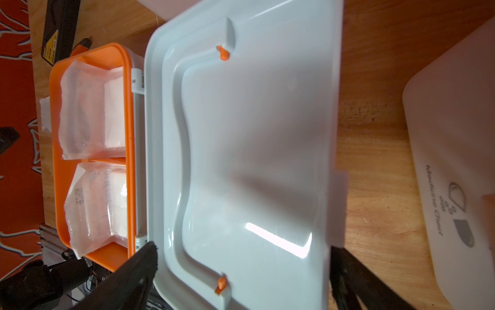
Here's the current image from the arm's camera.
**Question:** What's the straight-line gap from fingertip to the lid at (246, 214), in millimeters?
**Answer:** 32 millimetres.

